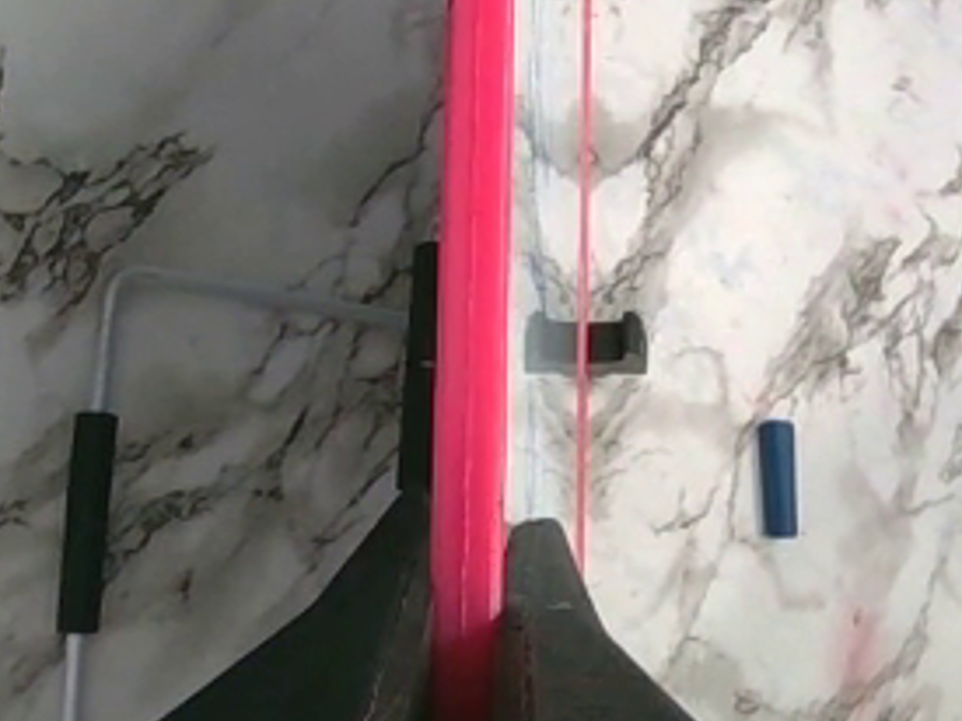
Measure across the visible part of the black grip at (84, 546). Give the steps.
Physical size: about 5.3 cm
Opposite edges: (78, 633), (95, 413)
Size in pixels = sqrt((95 - 78)^2 + (633 - 413)^2) = 221 px
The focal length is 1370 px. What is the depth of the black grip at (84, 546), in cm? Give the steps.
Distance from the camera = focal length * physical size / size in pixels = 1370 * 5.3 / 221 = 32.9 cm
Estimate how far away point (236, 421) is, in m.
0.36
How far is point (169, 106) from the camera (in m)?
0.36
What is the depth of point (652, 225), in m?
0.47
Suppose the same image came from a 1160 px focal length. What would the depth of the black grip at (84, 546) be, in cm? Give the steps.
Distance from the camera = focal length * physical size / size in pixels = 1160 * 5.3 / 221 = 27.8 cm
